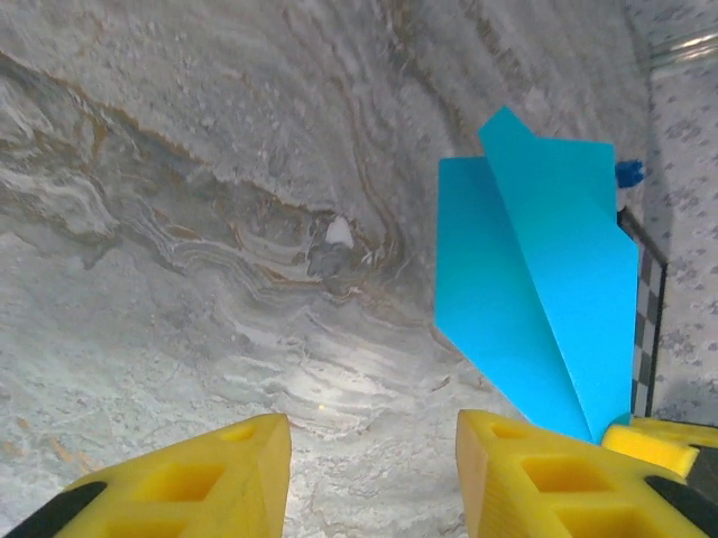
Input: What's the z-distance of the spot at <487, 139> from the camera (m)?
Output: about 0.219 m
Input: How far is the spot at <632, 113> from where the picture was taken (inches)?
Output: about 24.9 in
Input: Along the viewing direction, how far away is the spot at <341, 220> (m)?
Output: about 0.269 m
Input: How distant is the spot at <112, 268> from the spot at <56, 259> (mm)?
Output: about 20 mm
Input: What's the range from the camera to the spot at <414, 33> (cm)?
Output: about 31.3 cm
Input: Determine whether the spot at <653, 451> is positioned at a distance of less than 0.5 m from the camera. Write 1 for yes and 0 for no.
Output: 1
